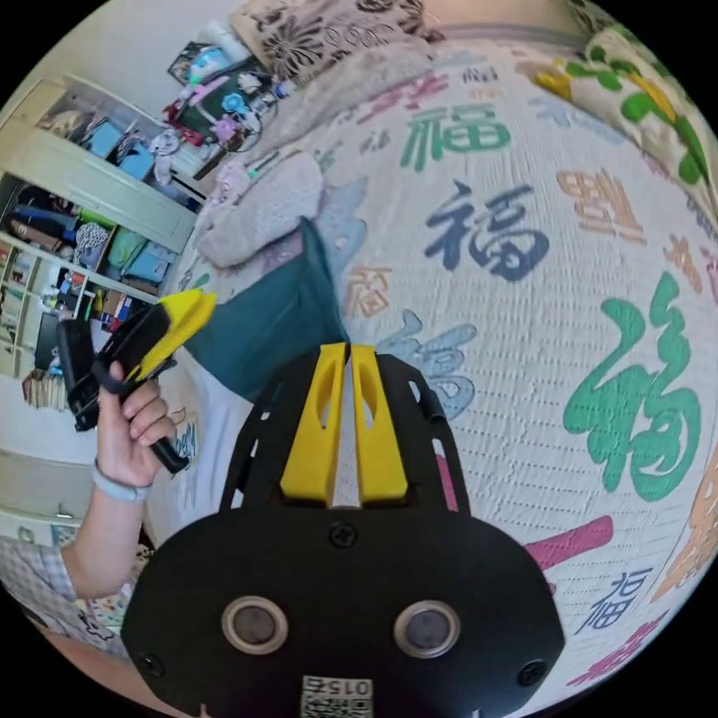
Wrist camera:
What's the depth of the printed quilt at (532,279) in this frame? Round it.
6 inches
What distance separates point (295,337) from the camera? Round it.
10 inches
